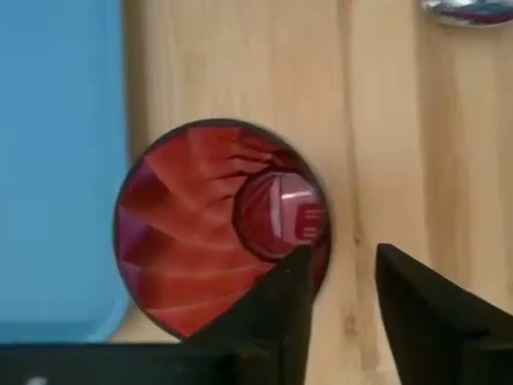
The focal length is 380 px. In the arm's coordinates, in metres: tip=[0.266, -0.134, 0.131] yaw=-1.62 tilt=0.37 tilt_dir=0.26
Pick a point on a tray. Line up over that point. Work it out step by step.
Tray: pixel (32, 118)
Where the gripper would land: (355, 222)
Gap right in the image ≈ -0.240 m
Gap up in the image ≈ 0.077 m
Image right, in the arm's axes = (cos(yaw), sin(yaw)) = (cos(-1.62), sin(-1.62)) = (-0.049, -0.999)
Image up, in the arm's axes = (-sin(yaw), cos(yaw)) = (0.999, -0.049)
Move = gap right * image right + gap up * image up = -0.240 * (-0.049, -0.999) + 0.077 * (0.999, -0.049) = (0.089, 0.236) m
Target = tip + move = (0.266, -0.134) + (0.089, 0.236) = (0.355, 0.102) m
Distance to move = sqrt(0.089^2 + 0.236^2) = 0.252 m
Lined up already (within 0.02 m)? 0.252 >= 0.02, so no
